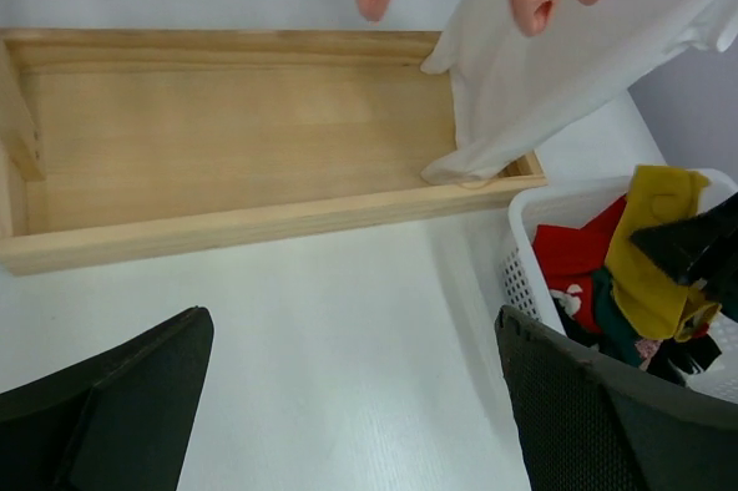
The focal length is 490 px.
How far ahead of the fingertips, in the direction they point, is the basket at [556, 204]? Approximately 29.8 centimetres.
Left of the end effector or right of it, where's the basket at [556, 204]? Looks like right.
